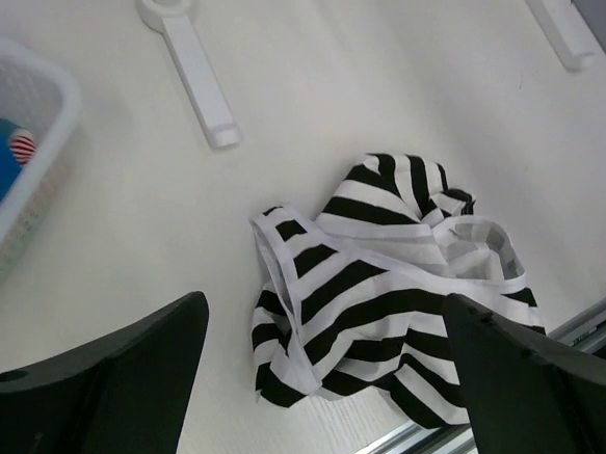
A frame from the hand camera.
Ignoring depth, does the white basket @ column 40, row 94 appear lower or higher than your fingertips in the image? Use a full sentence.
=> In the image, the white basket @ column 40, row 94 appears higher than the fingertips.
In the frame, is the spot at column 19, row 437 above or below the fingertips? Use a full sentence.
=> The spot at column 19, row 437 appears below the fingertips in the frame.
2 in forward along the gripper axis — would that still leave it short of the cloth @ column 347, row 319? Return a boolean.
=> True
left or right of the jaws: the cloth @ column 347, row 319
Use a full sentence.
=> For alignment with the cloth @ column 347, row 319, the direction of travel is right.
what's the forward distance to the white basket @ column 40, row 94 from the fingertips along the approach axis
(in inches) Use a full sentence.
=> The along-axis distance from the fingertips to the white basket @ column 40, row 94 works out to 8.9 in.
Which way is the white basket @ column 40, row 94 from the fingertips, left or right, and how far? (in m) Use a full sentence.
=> With respect to the gripper tips, the lateral displacement of the white basket @ column 40, row 94 is 0.239 m to the left.
